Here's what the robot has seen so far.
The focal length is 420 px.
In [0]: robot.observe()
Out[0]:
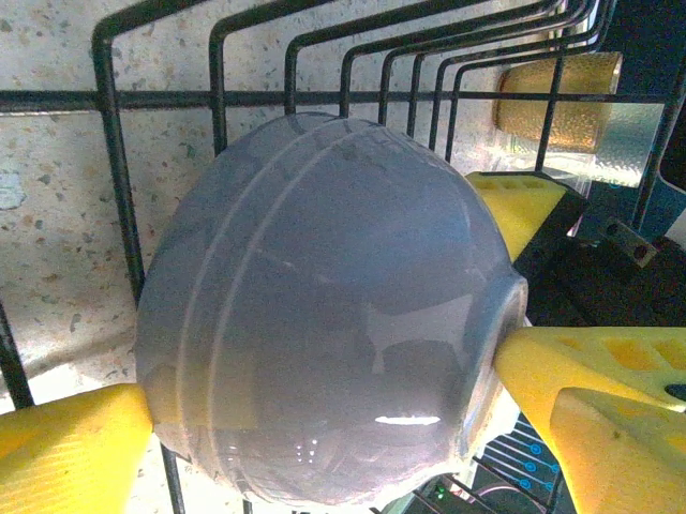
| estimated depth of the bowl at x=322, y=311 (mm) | 78 |
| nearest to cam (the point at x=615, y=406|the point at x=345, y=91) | point at x=615, y=406 |
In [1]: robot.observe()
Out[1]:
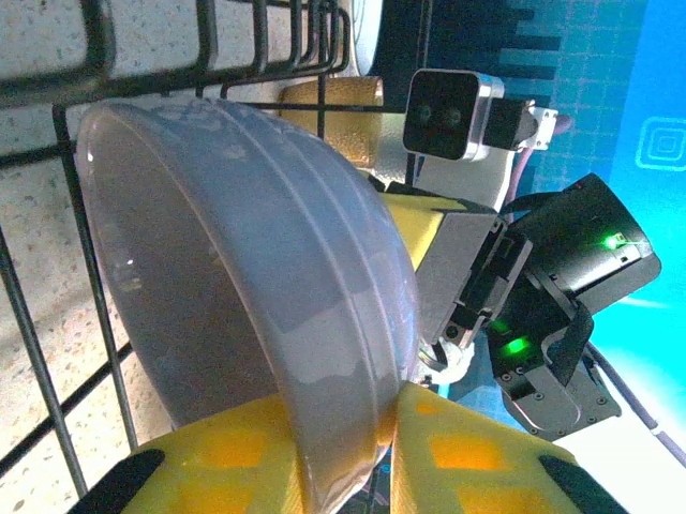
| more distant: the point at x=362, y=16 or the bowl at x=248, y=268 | point at x=362, y=16 |
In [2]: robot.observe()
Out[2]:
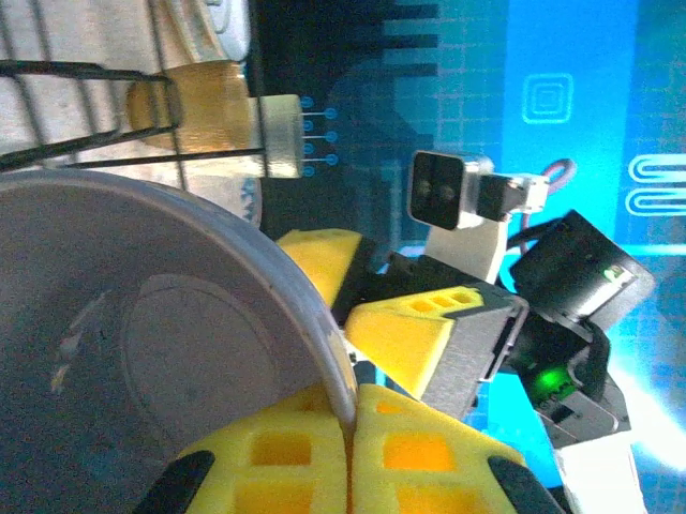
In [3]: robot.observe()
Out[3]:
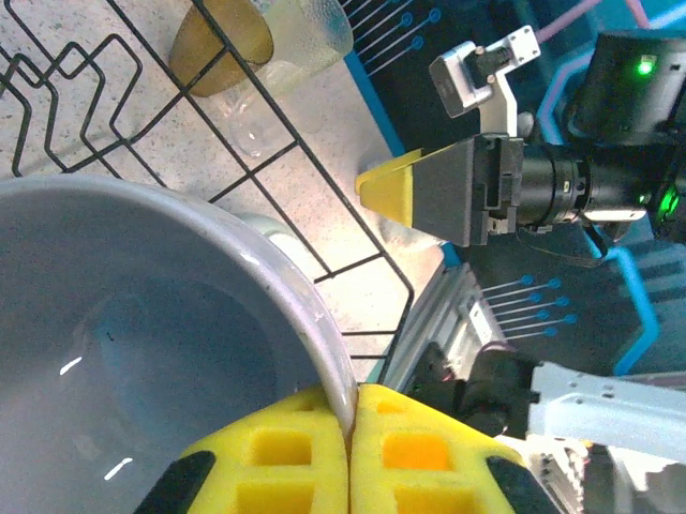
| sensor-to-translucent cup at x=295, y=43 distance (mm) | 385 |
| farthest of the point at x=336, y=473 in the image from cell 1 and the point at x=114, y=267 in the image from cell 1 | point at x=114, y=267 in the image from cell 1 |
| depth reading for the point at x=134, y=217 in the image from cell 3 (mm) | 105 |
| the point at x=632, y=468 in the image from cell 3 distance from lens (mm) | 1169 |
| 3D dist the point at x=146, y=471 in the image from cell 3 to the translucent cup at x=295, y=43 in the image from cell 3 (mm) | 369 |
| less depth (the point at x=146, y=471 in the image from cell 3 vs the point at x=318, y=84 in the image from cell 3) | point at x=146, y=471 in the image from cell 3 |
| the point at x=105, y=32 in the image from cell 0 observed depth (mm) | 92 |
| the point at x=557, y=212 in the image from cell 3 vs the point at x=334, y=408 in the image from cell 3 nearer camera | point at x=334, y=408 in the image from cell 3 |
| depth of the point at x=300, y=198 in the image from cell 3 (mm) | 469 |
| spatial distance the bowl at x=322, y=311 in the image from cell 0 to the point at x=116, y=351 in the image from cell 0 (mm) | 76 |
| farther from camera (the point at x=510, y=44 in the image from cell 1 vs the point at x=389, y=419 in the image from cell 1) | point at x=510, y=44 in the image from cell 1 |
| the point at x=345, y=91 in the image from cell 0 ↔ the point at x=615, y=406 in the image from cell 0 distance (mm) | 142 |
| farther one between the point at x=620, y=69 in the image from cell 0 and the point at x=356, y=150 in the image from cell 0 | point at x=620, y=69 in the image from cell 0 |
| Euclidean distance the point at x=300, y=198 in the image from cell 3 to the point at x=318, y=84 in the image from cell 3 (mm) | 190 |
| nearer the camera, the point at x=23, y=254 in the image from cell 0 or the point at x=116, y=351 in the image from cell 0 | point at x=23, y=254 in the image from cell 0 |
